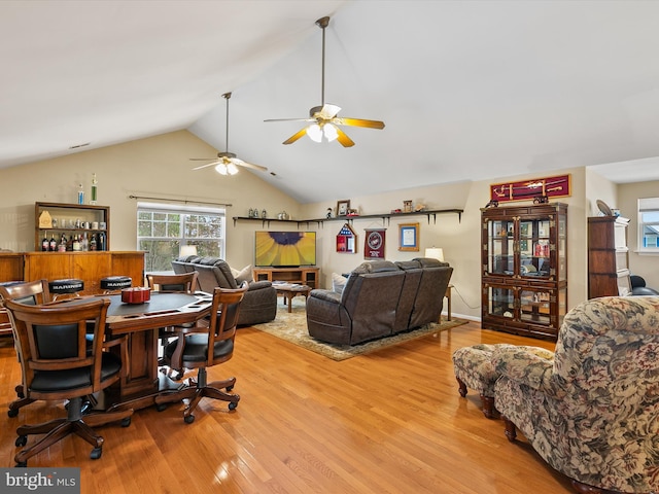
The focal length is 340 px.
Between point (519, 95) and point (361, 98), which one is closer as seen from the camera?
point (519, 95)

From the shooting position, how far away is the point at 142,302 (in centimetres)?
279

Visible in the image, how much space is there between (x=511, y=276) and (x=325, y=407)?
12.2ft

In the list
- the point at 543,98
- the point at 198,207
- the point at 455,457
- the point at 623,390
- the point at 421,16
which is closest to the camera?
the point at 623,390

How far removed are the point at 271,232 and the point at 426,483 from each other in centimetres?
673

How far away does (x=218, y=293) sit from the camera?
2.49 metres

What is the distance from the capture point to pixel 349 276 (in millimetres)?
4023

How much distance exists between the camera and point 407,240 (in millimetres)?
6789

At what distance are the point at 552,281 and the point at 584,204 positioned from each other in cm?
120

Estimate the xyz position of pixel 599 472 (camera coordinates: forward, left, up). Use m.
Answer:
(1.68, -1.33, -1.11)

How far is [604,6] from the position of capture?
2.71 m

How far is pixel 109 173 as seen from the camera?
6.31 meters

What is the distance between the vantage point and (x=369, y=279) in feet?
13.0

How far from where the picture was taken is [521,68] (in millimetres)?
3488

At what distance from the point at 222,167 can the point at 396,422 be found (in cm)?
421

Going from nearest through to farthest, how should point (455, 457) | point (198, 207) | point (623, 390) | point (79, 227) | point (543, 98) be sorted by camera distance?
point (623, 390)
point (455, 457)
point (543, 98)
point (79, 227)
point (198, 207)

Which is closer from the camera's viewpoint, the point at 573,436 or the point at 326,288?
the point at 573,436

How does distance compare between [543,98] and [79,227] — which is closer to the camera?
[543,98]

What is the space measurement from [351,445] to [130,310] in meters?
1.81

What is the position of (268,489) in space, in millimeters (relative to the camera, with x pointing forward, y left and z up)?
(1777, 319, -1263)

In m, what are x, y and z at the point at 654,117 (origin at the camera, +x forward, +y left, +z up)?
(3.67, -3.49, 1.39)

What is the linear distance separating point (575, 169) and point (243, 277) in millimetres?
5175

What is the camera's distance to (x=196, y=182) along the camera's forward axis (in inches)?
290
